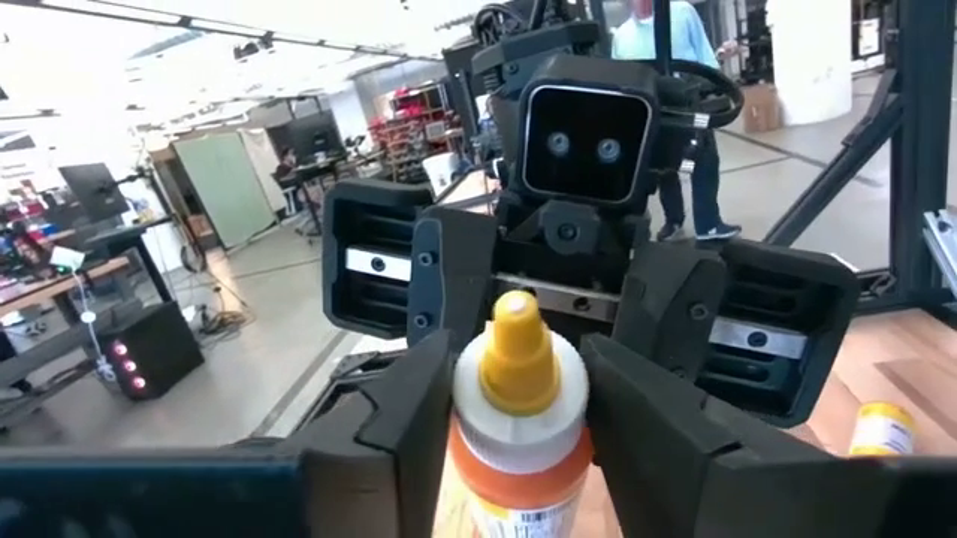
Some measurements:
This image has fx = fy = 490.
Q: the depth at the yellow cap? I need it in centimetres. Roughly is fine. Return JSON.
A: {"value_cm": 8}
